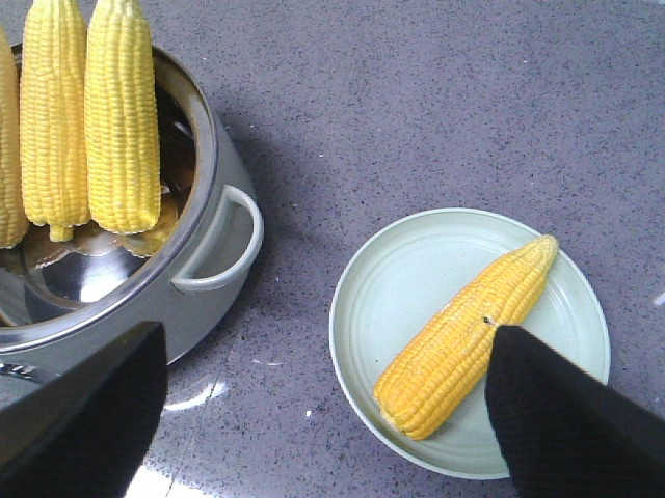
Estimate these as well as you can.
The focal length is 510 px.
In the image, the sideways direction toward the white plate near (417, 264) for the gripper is right.
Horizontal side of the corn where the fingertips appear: left
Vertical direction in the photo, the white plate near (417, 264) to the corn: down.
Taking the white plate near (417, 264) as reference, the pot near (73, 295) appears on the left side in the photo.
